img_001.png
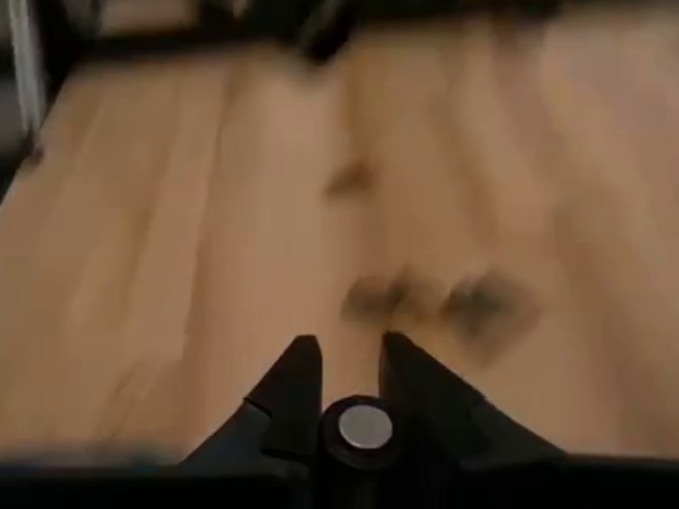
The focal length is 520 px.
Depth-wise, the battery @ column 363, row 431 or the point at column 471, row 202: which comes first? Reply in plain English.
It looks like the battery @ column 363, row 431 is nearer.
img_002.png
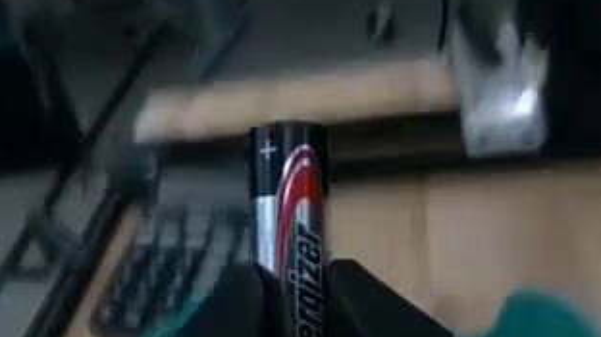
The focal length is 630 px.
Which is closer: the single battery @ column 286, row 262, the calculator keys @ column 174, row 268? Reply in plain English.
The single battery, by the look of it.
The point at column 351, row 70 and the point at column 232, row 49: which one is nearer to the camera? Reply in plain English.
Looks like the point at column 351, row 70.
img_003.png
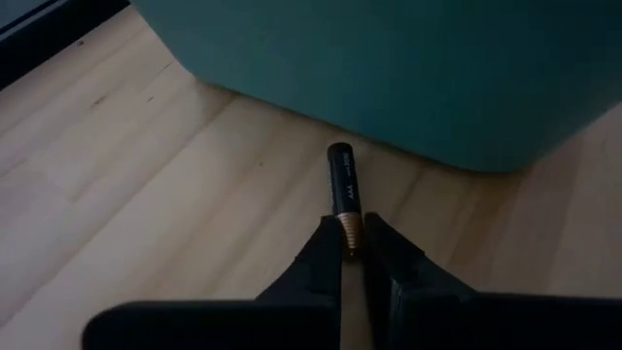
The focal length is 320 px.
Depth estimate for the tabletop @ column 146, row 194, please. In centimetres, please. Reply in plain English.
About 11.5 cm from the camera.
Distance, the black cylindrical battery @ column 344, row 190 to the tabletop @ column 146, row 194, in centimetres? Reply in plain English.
About 7.3 cm apart.
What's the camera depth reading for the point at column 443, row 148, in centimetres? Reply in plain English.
It's about 9.5 cm away.
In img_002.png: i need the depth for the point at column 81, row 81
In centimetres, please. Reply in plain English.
It's 280.1 cm away.
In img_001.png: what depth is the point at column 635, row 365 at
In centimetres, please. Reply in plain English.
It's about 31.8 cm away.
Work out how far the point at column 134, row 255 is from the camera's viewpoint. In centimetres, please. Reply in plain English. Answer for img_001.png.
The depth is 39.5 cm.
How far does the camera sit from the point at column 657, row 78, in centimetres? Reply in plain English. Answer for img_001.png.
Somewhere near 52.3 cm.
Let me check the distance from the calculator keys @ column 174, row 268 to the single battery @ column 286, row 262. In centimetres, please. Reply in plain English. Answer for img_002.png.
Approximately 33.3 cm.
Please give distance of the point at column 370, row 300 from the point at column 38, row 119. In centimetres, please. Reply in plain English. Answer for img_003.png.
Roughly 16.3 cm.
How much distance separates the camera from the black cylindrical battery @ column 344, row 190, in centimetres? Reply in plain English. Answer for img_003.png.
Maybe 10.1 cm.
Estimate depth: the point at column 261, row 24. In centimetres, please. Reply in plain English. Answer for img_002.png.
Roughly 288.4 cm.
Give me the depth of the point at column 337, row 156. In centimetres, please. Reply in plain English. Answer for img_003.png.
I'd say 10.7 cm.
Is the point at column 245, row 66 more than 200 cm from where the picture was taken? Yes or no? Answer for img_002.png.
yes
